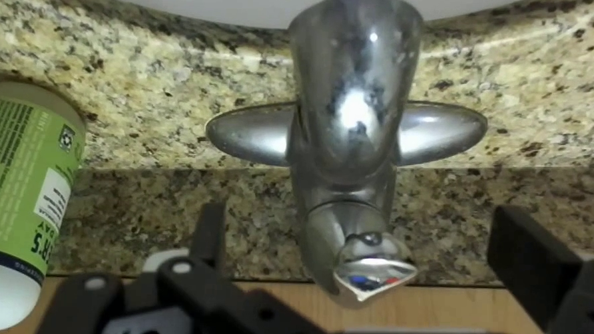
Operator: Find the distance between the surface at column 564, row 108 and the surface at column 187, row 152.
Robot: Approximately 22.4cm
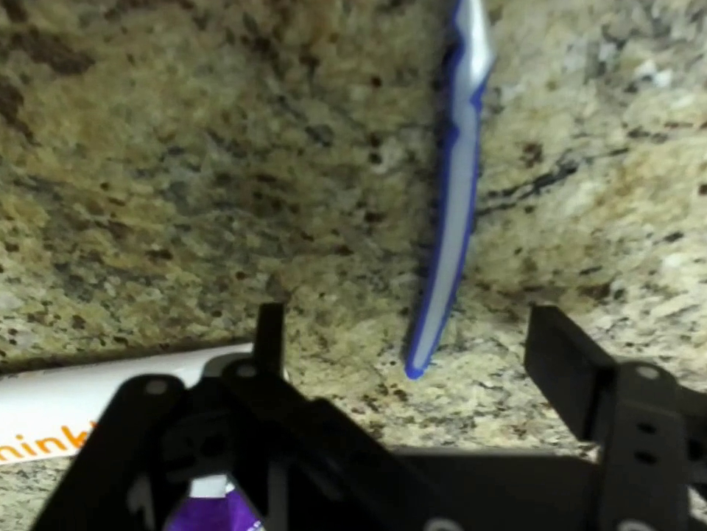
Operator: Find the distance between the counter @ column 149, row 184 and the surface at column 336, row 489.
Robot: Approximately 10.5cm
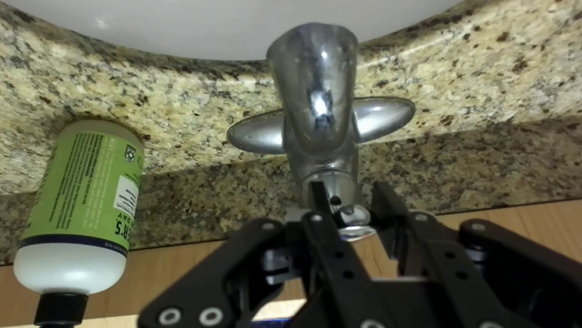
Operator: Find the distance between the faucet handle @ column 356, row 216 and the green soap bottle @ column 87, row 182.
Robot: Approximately 19.7cm
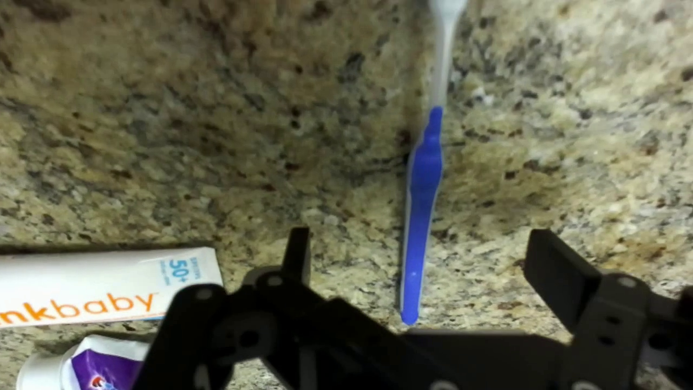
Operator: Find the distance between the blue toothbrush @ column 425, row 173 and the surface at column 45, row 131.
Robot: Approximately 13.9cm
